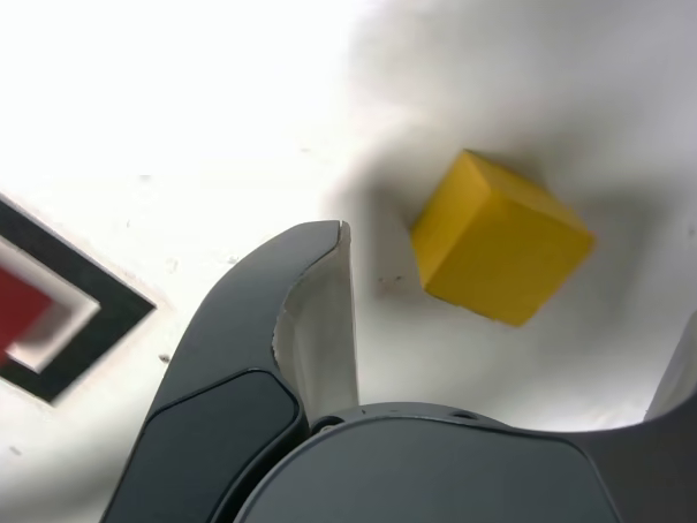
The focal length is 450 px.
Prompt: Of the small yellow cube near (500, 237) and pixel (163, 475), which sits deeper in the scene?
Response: I'd go with the small yellow cube near (500, 237).

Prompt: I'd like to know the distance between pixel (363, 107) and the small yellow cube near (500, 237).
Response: Straight line: 0.065m.

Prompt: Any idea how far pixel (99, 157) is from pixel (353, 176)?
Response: Looks like 0.094m.

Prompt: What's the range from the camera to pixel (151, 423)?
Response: It's 0.068m away.

